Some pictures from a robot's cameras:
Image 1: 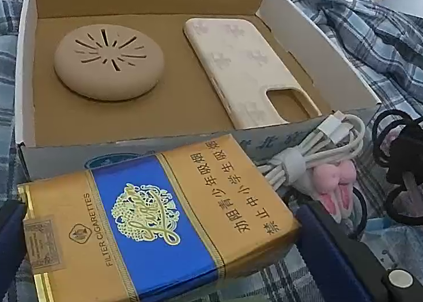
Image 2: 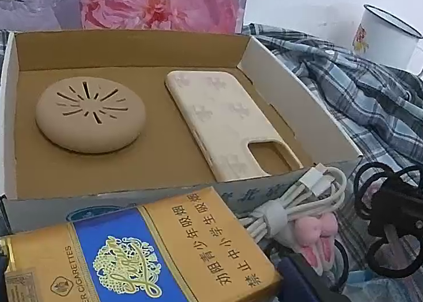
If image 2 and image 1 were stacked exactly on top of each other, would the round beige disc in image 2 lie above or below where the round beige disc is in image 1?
Below

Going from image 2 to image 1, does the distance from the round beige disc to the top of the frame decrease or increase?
Decrease

